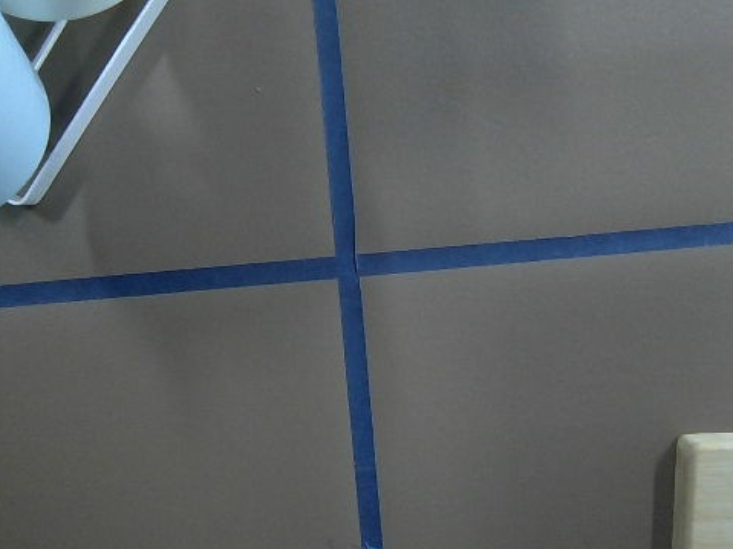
So how far away from us is the surface at (257, 14) in this picture? Tell me briefly. Maybe 309 mm.
How far is the surface at (459, 399) to the surface at (291, 288)? Tell me briefly. Around 92 mm.
I want to know how far the surface at (459, 399) is from the camera. Tell me briefly. About 325 mm from the camera.
